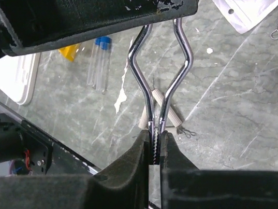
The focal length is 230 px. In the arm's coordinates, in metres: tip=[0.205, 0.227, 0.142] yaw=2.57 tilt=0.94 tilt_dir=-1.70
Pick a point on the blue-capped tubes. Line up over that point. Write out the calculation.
Blue-capped tubes: pixel (99, 58)
Going straight down, the gripper lands at: (221, 119)
Offset right in the image ~ -0.193 m
Offset up in the image ~ 0.087 m
Image right, in the arm's axes = (cos(yaw), sin(yaw)) = (cos(2.57), sin(2.57)) = (-0.841, 0.541)
Image up, in the arm's axes = (-sin(yaw), cos(yaw)) = (-0.541, -0.841)
Move = offset right * image right + offset up * image up = -0.193 * (-0.841, 0.541) + 0.087 * (-0.541, -0.841) = (0.115, -0.178) m
Target = tip + move = (0.205, 0.227) + (0.115, -0.178) = (0.320, 0.049) m
Distance to move = sqrt(0.115**2 + (-0.178)**2) = 0.212 m
Lined up before the move (within 0.02 m)? 0.212 >= 0.02, so no
